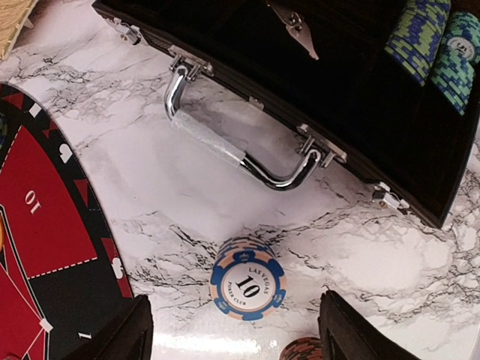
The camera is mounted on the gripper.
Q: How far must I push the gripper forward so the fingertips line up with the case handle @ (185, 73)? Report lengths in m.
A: 0.100 meters
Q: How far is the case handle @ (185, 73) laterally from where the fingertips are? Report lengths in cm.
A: 3.0 centimeters to the left
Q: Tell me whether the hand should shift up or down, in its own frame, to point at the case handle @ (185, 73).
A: up
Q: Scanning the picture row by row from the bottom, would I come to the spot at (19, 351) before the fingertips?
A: yes
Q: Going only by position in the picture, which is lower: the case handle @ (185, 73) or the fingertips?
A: the fingertips
